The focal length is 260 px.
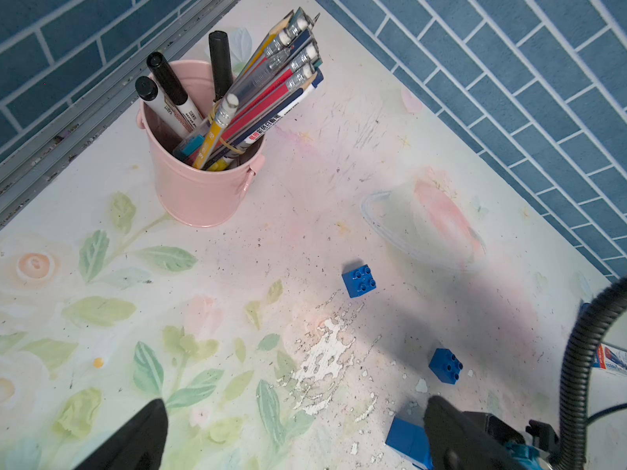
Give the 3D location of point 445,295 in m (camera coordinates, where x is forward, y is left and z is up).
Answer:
(0.422, -0.204, -0.091)

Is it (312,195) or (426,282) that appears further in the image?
(426,282)

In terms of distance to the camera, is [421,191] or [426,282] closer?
[426,282]

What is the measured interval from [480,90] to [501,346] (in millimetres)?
416

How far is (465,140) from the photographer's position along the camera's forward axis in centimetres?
57.8

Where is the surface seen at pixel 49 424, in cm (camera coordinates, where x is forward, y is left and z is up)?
(19.1, 21.5, -14.4)

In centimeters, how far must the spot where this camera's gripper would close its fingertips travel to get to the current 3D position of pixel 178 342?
20.6

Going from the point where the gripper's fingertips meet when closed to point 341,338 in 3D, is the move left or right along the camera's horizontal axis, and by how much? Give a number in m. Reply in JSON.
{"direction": "right", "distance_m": 0.040}

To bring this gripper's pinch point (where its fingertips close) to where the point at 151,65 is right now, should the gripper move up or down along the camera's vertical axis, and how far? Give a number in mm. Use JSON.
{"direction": "up", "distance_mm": 167}

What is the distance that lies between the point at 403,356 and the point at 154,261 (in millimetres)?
326

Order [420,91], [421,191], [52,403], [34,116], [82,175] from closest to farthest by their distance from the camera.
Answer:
1. [52,403]
2. [82,175]
3. [34,116]
4. [421,191]
5. [420,91]

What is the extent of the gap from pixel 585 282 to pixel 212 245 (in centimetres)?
78.8

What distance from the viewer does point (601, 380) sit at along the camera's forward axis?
54.3cm

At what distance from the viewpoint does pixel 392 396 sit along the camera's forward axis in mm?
332

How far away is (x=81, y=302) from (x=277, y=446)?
0.231 meters

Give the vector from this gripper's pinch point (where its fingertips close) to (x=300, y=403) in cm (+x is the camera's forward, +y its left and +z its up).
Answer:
(18.9, 0.9, -11.9)

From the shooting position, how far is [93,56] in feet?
0.996

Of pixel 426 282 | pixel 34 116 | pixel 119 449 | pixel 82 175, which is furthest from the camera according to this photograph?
pixel 426 282

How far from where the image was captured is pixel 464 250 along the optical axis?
0.471 m

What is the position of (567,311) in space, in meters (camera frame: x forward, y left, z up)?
(0.557, -0.507, -0.145)

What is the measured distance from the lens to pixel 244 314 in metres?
0.282

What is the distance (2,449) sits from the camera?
0.577 ft

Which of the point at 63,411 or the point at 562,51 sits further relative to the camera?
the point at 562,51

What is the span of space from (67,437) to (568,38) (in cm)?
73.5

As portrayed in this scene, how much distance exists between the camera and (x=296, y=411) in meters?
0.277

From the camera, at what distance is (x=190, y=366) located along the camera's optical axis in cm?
24.6

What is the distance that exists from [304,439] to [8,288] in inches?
12.09
